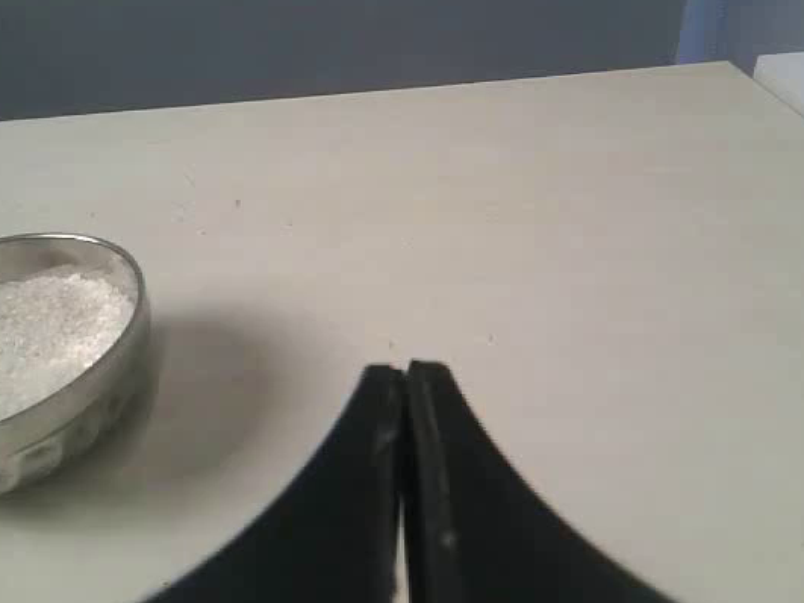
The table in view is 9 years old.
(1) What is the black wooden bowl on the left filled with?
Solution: The bowl on the left is shiny silver metal rather than black wood, and it holds a white, grainy material.
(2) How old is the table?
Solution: The table is 9 years old.
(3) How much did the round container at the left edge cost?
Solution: The photo can't show what the container cost, so I can't tell.
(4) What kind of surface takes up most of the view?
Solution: Most of the view is a flat, pale tabletop with a few small dark specks on it.
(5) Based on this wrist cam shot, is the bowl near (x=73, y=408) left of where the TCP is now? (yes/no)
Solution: yes
